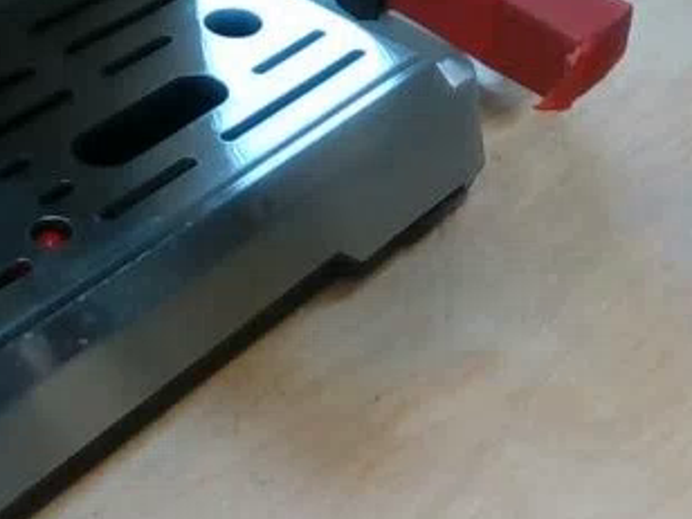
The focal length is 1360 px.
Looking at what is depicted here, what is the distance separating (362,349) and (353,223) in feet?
0.127

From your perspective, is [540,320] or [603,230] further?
[603,230]

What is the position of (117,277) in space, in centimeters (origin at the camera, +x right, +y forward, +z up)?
(-5.8, 34.7, -0.5)

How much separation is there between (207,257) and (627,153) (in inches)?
8.04

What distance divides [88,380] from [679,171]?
0.256 meters

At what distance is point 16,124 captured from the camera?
15.36 inches

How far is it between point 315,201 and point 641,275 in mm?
127

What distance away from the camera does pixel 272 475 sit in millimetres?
373

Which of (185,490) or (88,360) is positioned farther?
(185,490)

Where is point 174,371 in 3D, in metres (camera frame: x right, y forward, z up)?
(-0.046, 0.363, -0.030)

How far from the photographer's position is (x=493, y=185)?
48.4 centimetres

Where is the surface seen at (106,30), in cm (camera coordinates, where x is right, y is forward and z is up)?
(-7.4, 43.1, 7.1)

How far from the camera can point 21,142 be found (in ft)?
1.254

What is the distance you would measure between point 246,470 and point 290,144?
0.094m

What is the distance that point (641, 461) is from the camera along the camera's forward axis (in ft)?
1.276

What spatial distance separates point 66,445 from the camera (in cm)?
33.6

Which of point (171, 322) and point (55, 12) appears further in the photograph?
point (55, 12)

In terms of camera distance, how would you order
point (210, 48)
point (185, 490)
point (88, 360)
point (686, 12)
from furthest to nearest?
point (686, 12)
point (210, 48)
point (185, 490)
point (88, 360)

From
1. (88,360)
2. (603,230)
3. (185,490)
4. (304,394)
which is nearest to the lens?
(88,360)

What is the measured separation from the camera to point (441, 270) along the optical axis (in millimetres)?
445

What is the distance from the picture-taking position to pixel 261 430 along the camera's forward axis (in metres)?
0.385

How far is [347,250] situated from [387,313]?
0.029 meters

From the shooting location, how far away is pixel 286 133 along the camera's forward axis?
0.397 metres
